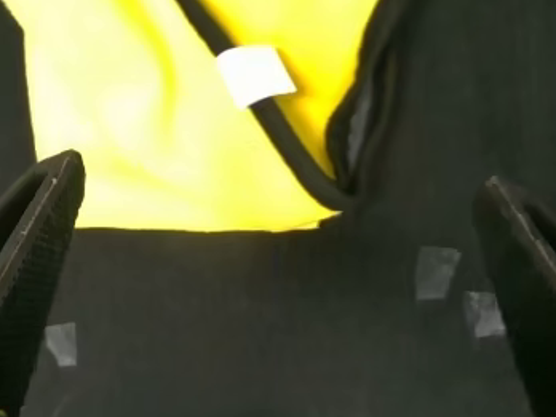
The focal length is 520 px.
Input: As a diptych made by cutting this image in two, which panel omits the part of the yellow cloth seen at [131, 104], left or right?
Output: Right
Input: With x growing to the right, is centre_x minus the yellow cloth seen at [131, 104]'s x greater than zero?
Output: Yes
